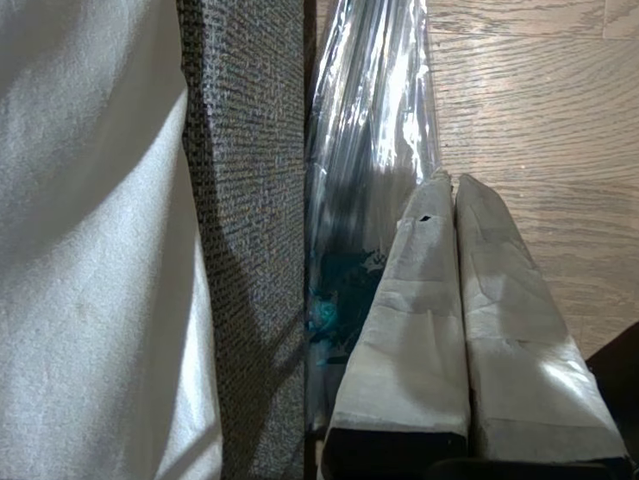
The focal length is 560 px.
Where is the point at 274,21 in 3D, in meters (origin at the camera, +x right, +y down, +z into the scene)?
(-0.025, -0.122, 0.315)

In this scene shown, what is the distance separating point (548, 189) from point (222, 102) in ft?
1.217

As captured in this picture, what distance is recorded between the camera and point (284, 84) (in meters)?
0.343

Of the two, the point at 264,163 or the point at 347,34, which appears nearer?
the point at 264,163

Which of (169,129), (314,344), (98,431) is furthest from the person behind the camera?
(314,344)

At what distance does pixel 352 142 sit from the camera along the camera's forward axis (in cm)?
48.7

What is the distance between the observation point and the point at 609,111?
19.09 inches

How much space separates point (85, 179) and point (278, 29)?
204 mm

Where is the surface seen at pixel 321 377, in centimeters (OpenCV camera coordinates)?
(0.2, 11.5, 47.2)

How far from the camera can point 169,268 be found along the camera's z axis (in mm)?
192

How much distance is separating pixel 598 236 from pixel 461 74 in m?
0.204

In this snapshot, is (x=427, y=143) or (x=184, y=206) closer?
(x=184, y=206)

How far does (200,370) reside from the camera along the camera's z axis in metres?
0.214

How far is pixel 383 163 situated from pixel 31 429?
38.9 cm

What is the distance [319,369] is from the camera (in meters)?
0.470

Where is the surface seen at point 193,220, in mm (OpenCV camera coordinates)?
(-46, -7, 214)

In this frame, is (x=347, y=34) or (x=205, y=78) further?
(x=347, y=34)

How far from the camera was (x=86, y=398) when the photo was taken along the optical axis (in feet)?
0.489

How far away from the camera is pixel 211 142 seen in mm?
234

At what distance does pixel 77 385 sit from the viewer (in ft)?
0.481

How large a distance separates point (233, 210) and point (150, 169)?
3.00 inches

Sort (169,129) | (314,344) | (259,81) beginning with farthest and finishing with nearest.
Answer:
1. (314,344)
2. (259,81)
3. (169,129)

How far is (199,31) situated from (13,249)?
4.88 inches
